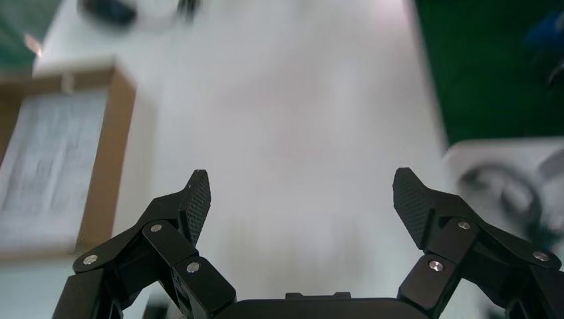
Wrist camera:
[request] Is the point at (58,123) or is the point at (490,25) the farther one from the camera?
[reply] the point at (490,25)
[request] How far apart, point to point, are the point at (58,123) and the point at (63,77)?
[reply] 63 millimetres
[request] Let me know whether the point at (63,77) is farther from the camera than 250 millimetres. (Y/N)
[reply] Y
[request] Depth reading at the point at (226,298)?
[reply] 76 millimetres
